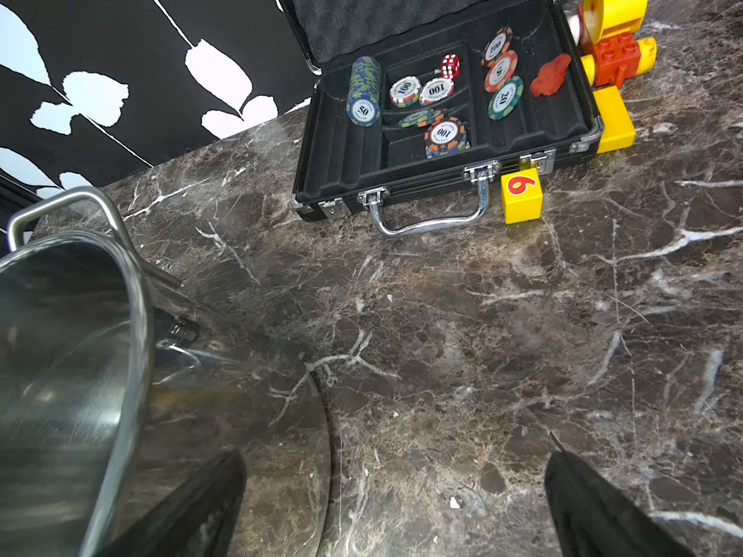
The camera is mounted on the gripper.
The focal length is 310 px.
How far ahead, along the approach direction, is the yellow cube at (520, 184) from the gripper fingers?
About 19.0 centimeters, forward only.
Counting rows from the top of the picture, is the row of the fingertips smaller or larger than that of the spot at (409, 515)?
The row number is smaller for the fingertips.
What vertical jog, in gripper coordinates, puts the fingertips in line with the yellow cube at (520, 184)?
Go 4.5 centimeters up.
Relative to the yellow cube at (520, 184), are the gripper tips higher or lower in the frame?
In the frame, the gripper tips appear lower than the yellow cube at (520, 184).
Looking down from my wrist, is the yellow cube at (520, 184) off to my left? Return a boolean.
false
